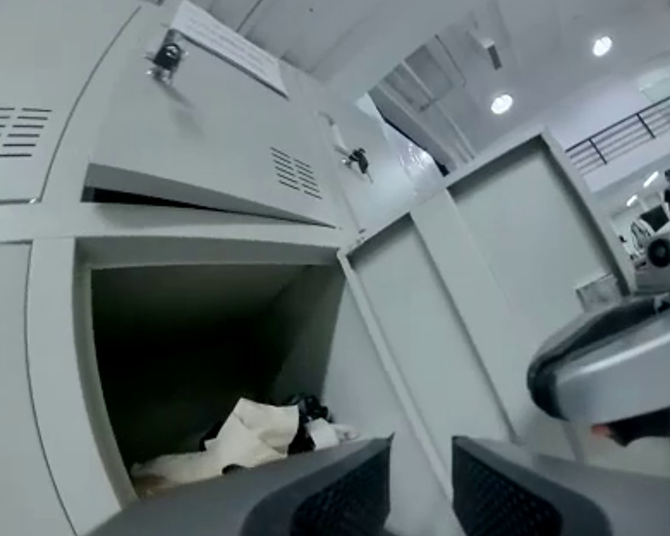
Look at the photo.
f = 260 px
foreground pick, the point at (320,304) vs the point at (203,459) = point at (203,459)
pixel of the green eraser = not in the image
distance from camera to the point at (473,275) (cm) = 21.5
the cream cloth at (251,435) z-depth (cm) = 19.1
